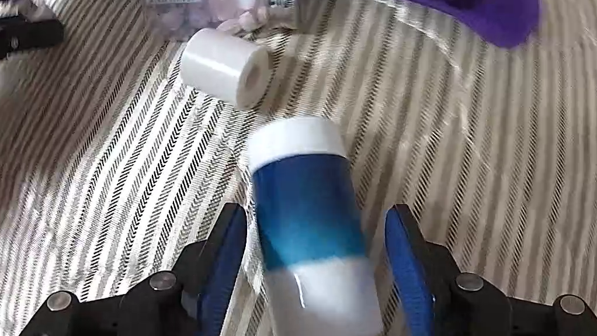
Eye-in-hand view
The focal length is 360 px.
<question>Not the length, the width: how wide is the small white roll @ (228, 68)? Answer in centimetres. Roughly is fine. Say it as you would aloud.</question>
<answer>three centimetres</answer>
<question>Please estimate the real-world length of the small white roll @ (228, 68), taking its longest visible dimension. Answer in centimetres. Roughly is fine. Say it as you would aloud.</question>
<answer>four centimetres</answer>
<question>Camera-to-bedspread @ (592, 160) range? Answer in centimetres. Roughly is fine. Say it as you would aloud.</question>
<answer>fourteen centimetres</answer>
